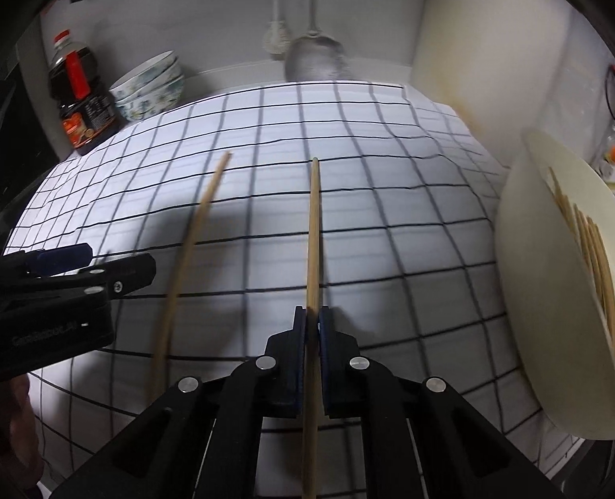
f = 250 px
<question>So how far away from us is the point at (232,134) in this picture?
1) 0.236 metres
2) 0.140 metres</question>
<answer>1</answer>
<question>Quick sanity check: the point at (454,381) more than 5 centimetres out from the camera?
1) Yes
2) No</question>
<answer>1</answer>
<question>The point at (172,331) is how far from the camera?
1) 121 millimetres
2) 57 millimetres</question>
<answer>1</answer>
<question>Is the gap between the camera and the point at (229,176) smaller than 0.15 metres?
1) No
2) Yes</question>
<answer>1</answer>
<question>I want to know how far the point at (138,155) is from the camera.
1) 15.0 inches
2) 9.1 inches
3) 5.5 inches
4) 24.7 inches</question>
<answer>2</answer>
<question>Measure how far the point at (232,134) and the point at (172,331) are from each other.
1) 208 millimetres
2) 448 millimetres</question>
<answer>1</answer>
